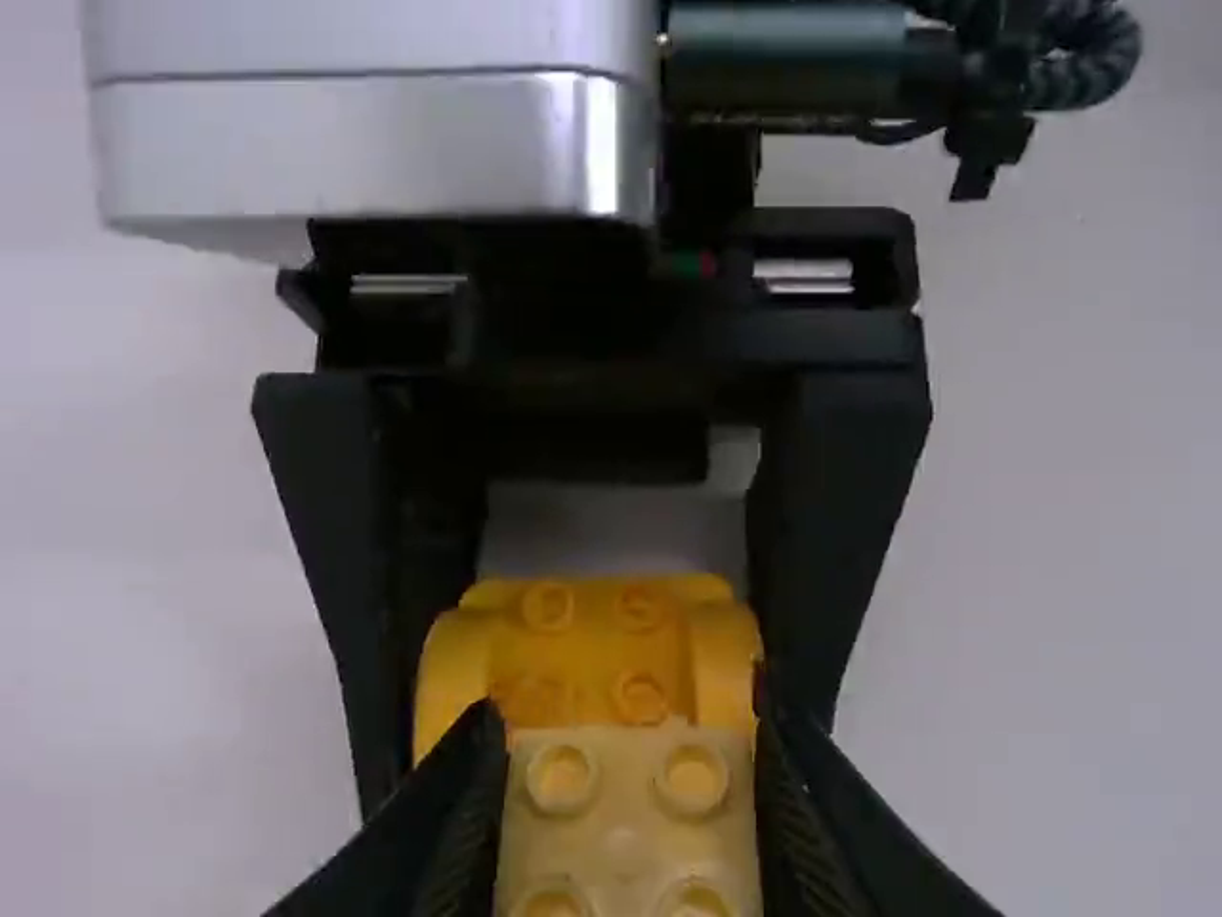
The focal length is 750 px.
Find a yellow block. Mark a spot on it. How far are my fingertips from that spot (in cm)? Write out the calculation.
Where the fingertips would meet: pixel (631, 736), depth ≈ 9.5 cm
Yellow block: pixel (566, 650), depth ≈ 11.9 cm
Ahead = object depth - fingertip depth = 11.9 - 9.5 = 2.4 cm
Right of the fingertips ≈ -1.0 cm
Down from the fingertips ≈ -0.5 cm
Total distance = √(ahead² + right² + down²) = √(2.4² + (-1.0)² + (-0.5)²) = 2.6 cm
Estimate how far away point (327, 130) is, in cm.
6.1
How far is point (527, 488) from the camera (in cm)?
17.3
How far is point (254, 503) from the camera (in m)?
0.173
